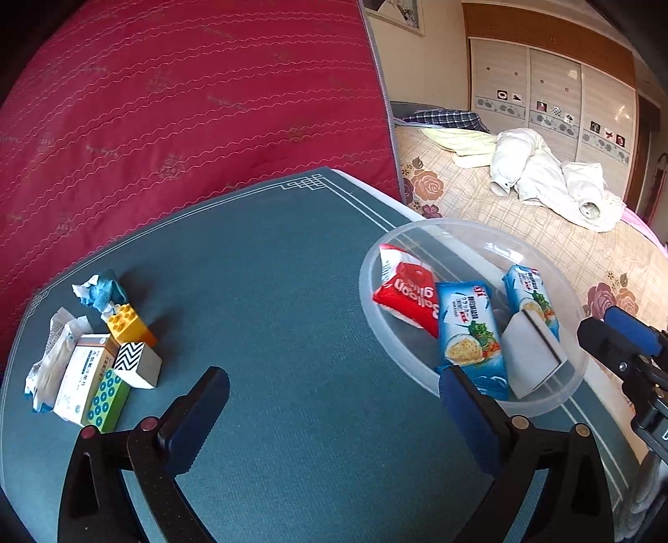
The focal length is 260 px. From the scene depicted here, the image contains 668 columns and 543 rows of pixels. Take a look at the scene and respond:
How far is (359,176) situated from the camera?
2.170ft

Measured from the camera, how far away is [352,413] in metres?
0.16

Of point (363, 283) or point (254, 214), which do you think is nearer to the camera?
point (363, 283)

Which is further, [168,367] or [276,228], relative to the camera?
[276,228]

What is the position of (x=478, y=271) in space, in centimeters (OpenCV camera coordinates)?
(15.7, -2.5, 25.2)

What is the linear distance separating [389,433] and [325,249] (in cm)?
20.5

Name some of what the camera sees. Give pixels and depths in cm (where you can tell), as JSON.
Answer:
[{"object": "red quilted mattress", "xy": [188, 105], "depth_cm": 38.9}, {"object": "medicine box", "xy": [86, 376]}, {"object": "zigzag-patterned box", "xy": [138, 364], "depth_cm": 15.4}, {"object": "green dotted box", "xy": [107, 401]}, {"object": "yellow toy brick", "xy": [123, 320], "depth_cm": 17.1}, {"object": "teal mat", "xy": [272, 272], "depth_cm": 26.7}]

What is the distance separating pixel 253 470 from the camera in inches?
5.14

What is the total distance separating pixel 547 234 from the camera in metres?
0.62

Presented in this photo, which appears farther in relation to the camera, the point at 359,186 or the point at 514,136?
the point at 514,136

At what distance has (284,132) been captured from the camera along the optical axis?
0.52 meters

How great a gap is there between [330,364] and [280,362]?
0.126 ft

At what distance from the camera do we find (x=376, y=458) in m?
0.14

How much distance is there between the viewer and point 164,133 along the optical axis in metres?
0.39

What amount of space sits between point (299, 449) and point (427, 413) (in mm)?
88

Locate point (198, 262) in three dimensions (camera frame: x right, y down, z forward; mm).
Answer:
(-172, -40, 289)

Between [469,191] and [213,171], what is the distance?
2.697 feet

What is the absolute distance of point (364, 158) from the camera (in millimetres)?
650
